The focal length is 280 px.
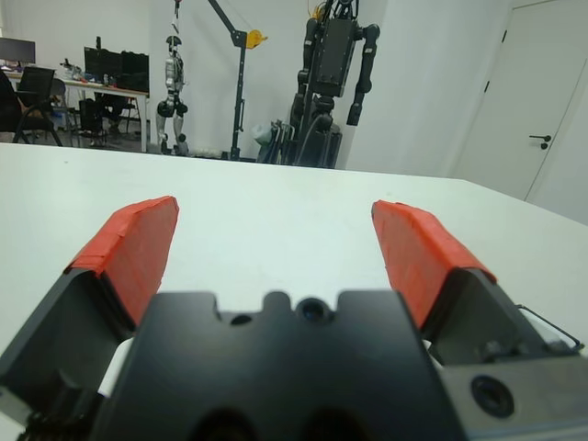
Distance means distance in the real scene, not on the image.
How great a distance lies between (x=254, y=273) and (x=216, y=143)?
310.4cm

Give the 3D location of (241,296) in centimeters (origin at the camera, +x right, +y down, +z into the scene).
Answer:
(-2.7, 5.0, 21.1)

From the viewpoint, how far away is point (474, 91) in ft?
8.65

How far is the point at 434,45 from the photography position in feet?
8.00

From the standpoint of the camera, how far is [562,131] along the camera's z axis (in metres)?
1.96

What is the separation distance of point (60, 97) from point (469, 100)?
4185mm

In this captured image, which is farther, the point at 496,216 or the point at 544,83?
the point at 544,83

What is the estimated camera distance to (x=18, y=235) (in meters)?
0.23

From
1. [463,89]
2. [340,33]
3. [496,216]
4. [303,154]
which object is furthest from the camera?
[463,89]

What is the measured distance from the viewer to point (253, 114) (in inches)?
117.91

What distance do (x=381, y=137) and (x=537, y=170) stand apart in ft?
4.14

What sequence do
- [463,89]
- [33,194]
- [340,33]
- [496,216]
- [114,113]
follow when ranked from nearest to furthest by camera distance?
1. [33,194]
2. [496,216]
3. [340,33]
4. [463,89]
5. [114,113]

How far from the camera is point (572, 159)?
1.90 m

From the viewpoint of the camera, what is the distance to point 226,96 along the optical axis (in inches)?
114.48

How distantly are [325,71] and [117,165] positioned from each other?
56.48 inches

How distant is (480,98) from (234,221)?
334.7 centimetres

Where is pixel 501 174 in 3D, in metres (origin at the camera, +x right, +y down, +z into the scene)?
(1.997, -0.505, 2.437)

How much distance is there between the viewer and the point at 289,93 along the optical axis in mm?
2943

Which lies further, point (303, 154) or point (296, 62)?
point (296, 62)

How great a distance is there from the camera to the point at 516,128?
2.31 metres

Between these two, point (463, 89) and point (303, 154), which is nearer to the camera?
point (303, 154)

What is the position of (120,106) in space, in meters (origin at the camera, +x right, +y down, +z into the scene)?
(-1.873, -1.503, 3.318)

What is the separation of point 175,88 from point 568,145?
125.00 inches
